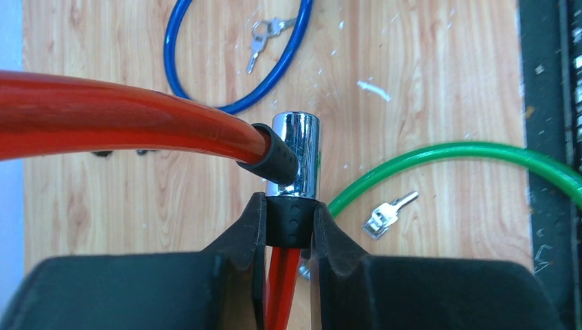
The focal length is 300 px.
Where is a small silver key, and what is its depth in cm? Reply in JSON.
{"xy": [384, 214], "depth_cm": 25.8}
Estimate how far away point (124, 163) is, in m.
0.399
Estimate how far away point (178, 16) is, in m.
0.357
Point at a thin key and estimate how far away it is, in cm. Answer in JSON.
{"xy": [259, 40], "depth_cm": 31.4}
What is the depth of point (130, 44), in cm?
39.8
